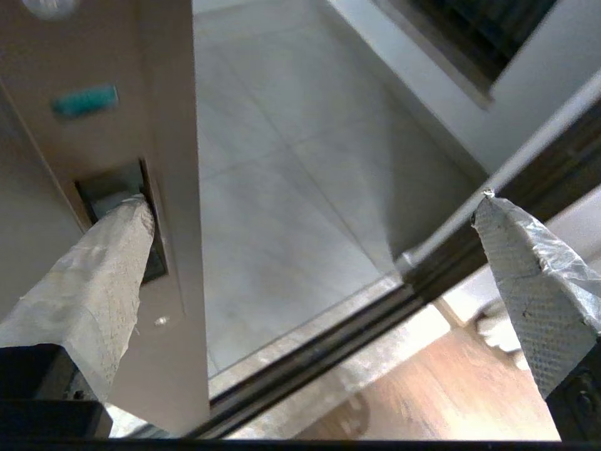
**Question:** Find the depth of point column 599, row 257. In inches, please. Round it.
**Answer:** 33

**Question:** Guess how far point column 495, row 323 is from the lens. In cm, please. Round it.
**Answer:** 114

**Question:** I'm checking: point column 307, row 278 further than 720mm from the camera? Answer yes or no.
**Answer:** yes

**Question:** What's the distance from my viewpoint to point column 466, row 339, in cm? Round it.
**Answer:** 121

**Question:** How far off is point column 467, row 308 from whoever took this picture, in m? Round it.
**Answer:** 1.16

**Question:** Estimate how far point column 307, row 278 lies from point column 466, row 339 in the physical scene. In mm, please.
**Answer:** 501

